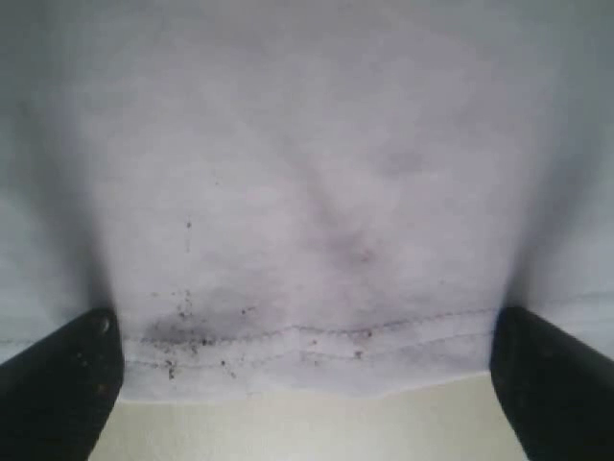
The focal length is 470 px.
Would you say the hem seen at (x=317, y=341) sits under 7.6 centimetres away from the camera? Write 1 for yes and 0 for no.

0

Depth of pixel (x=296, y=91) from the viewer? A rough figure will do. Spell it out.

Ten centimetres.

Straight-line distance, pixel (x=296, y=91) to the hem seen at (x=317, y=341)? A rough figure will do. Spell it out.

Six centimetres.

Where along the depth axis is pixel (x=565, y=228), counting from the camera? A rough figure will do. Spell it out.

Eleven centimetres.

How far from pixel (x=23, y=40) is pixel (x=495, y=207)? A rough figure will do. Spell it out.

Eleven centimetres.

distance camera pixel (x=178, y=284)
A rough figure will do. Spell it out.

Twelve centimetres.

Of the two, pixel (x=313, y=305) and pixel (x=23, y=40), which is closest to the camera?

Pixel (x=23, y=40).

